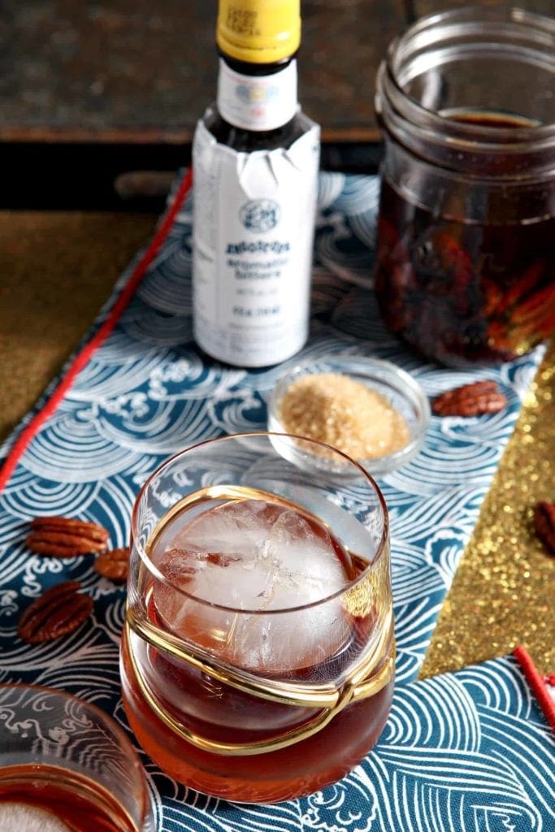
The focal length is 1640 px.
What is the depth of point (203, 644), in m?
0.442
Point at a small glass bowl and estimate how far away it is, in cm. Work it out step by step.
Pixel: (375, 381)
Opposite edges: (279, 379), (427, 421)
Span in pixels = √((427 − 279)² + (421 − 379)²) = 154 px
Physical span ≈ 5.7 cm
Distance from the camera = focal length × physical span ÷ span in pixels = 1640 × 5.7 ÷ 154 = 60.7 cm
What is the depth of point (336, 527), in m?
0.496
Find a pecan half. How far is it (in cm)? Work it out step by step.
Pixel: (66, 536)
Opposite edges: (27, 535), (107, 539)
Span in pixels = √((107 − 27)² + (539 − 535)²) = 80 px
Physical span ≈ 2.7 cm
Distance from the camera = focal length × physical span ÷ span in pixels = 1640 × 2.7 ÷ 80 = 55.4 cm
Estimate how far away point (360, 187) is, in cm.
71.1
